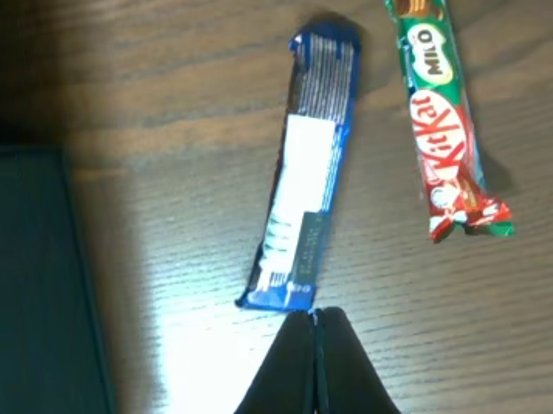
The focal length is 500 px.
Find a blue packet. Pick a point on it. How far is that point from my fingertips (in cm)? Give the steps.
Where the fingertips would meet: pixel (307, 348), depth ≈ 9.5 cm
Blue packet: pixel (324, 44), depth ≈ 22.7 cm
Forward = object depth − fingertip depth = 22.7 − 9.5 = 13.2 cm
Right of the fingertips ≈ 0.8 cm
Down from the fingertips ≈ -8.9 cm
Straight-line distance = √(forward² + right² + down²) = √(13.2² + 0.8² + (-8.9)²) = 15.9 cm
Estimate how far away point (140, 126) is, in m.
0.258
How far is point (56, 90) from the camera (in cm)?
26.0
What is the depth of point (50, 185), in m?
0.249
